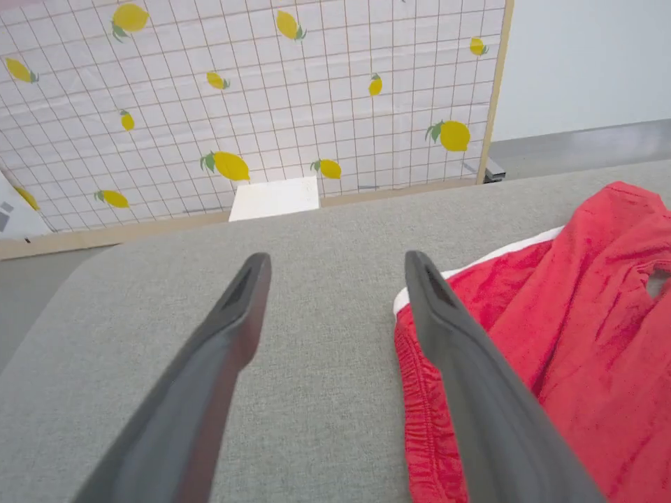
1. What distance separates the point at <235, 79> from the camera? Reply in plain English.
The estimated depth of the point at <235, 79> from the camera is 73.0 centimeters.
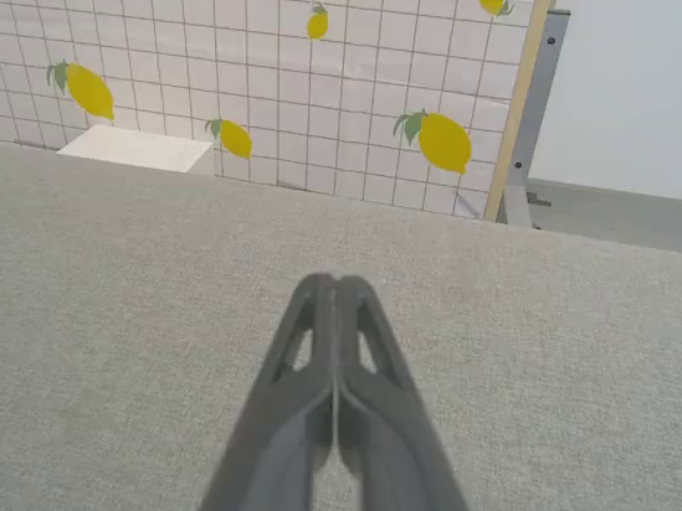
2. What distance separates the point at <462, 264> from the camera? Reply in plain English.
The estimated depth of the point at <462, 264> from the camera is 39.1 centimeters.
